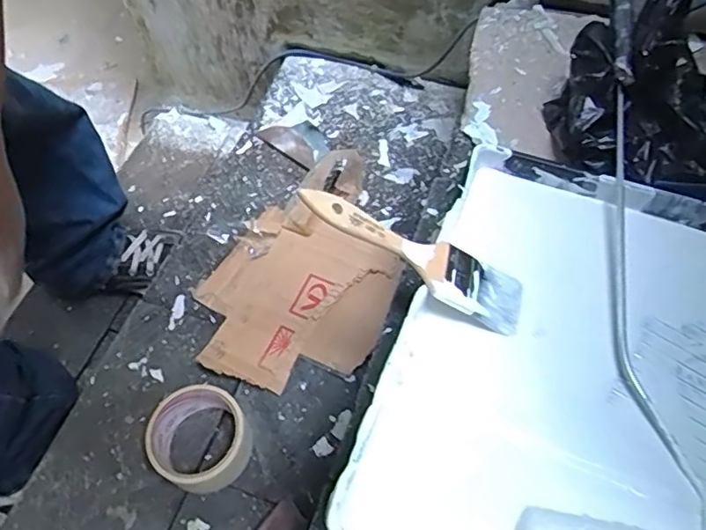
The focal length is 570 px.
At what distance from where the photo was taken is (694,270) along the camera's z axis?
46.2 cm

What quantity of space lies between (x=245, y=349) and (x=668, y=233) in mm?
413

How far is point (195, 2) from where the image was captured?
0.832m

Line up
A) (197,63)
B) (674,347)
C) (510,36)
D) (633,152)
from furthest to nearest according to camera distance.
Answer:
(197,63) > (510,36) > (633,152) > (674,347)

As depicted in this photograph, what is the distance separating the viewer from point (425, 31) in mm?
750

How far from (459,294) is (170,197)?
650 millimetres

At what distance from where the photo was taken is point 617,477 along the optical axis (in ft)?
1.272

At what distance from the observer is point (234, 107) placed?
98.2cm

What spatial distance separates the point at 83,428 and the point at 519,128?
0.536 meters

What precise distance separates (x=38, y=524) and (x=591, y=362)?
0.508 m

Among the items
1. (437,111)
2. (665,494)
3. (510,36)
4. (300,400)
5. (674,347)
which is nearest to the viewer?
(665,494)

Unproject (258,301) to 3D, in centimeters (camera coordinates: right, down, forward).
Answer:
(-10.4, 4.0, 62.5)

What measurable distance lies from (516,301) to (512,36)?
1.163 ft

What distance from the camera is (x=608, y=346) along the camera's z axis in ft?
1.410

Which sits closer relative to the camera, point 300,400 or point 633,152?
point 633,152

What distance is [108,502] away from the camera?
534mm

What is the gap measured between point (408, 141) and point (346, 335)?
29.9cm

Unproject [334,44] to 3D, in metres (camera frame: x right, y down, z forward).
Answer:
(-0.027, -0.314, 0.810)

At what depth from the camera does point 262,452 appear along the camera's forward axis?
55.3 cm

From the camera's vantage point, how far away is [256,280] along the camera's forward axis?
2.102ft

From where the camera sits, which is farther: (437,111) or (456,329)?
(437,111)

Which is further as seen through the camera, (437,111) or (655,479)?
(437,111)

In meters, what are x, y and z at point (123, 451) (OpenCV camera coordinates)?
(-0.225, 0.183, 0.558)
